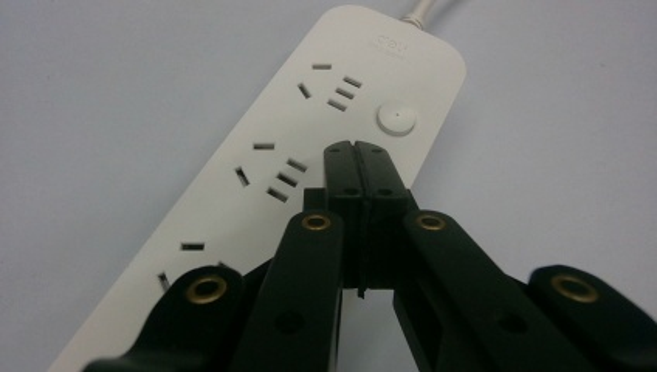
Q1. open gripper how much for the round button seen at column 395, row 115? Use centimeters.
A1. 1.4 centimeters

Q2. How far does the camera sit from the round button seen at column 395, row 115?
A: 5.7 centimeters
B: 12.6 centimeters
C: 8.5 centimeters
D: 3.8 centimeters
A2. B

